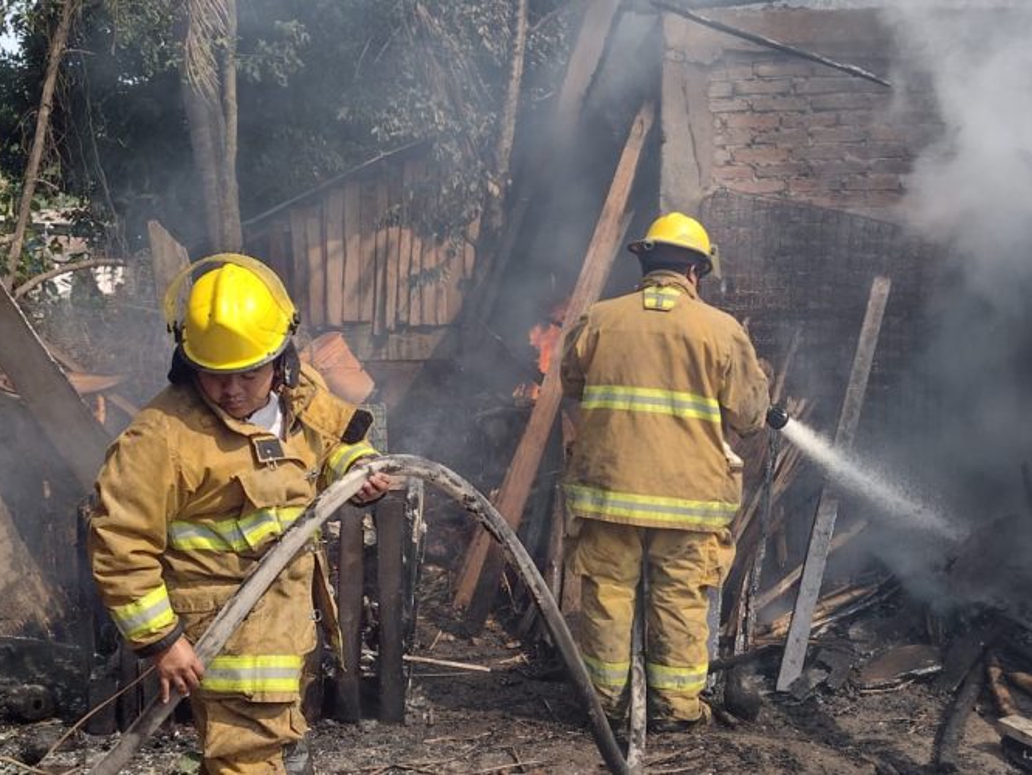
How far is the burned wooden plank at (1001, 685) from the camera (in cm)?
517.4
